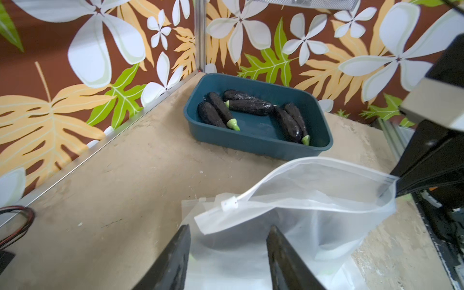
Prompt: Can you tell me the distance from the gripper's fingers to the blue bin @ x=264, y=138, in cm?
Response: 26.9 centimetres

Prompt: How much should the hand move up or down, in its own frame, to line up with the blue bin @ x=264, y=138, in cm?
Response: 6.1 centimetres down

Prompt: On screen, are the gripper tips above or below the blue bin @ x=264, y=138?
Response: below

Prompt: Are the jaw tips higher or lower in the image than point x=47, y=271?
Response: higher

